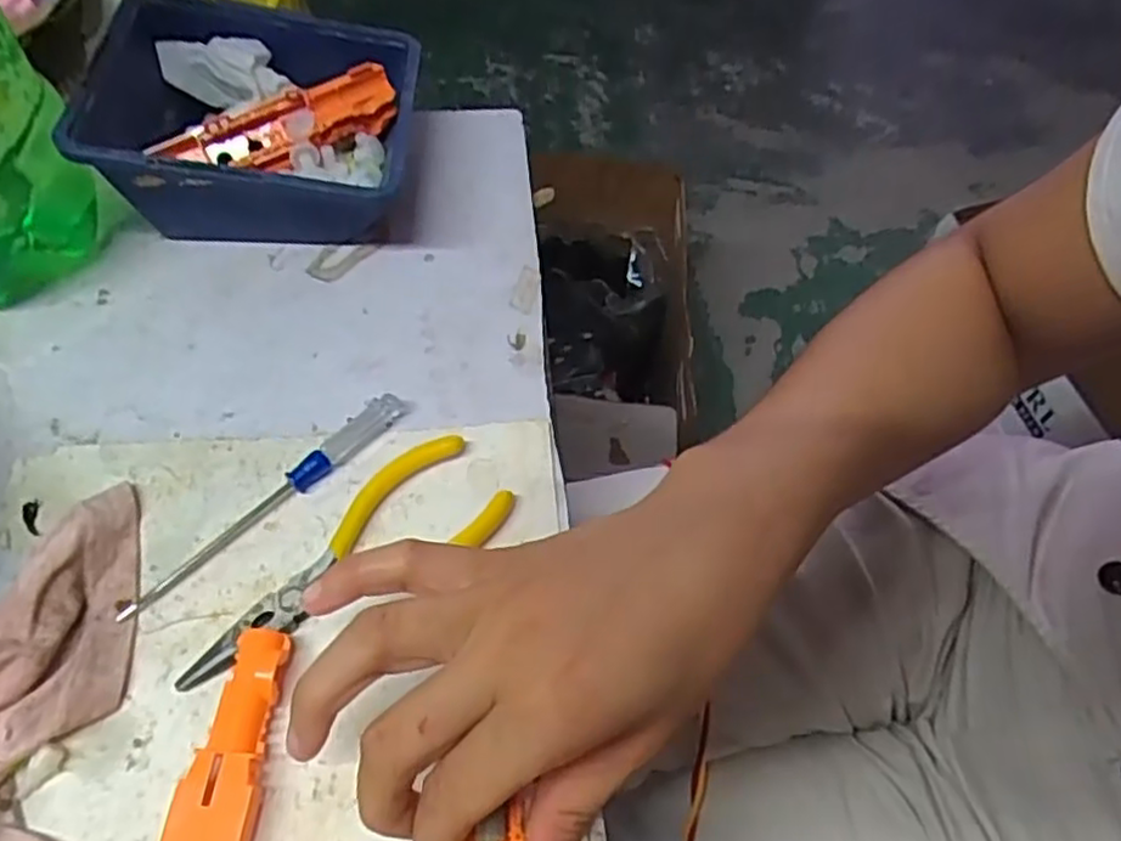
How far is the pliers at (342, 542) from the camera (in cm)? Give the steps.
Edge pixels: (176, 680), (509, 514)
True size parallel to the image plane ≈ 13.8 cm
Apparent size = √((509 − 176)² + (680 − 514)²) = 372 px
Focal length ≈ 810 px
Depth = focal length × true size / apparent size = 810 × 13.8 / 372 = 30.0 cm
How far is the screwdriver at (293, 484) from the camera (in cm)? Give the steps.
Edge pixels: (129, 619), (397, 396)
True size parallel to the image plane ≈ 13.4 cm
Apparent size = √((397 − 129)² + (619 − 396)²) = 349 px
Depth = focal length × true size / apparent size = 810 × 13.4 / 349 = 31.1 cm
